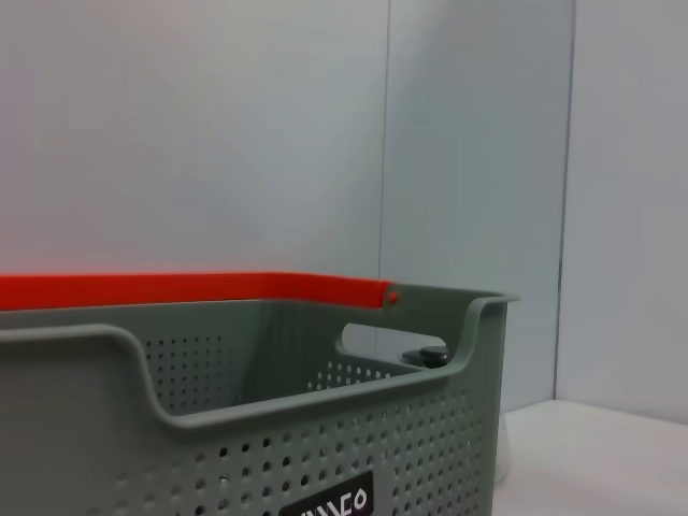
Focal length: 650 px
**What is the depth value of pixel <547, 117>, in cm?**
Around 88.7 centimeters.

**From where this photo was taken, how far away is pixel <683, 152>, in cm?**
Around 83.5 centimeters.

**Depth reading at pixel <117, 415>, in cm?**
Around 22.6 centimeters.

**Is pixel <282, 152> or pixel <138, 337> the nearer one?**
Pixel <138, 337>.

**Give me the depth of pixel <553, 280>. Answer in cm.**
Around 93.0 centimeters.

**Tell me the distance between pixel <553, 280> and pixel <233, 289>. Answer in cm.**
Around 54.0 centimeters.

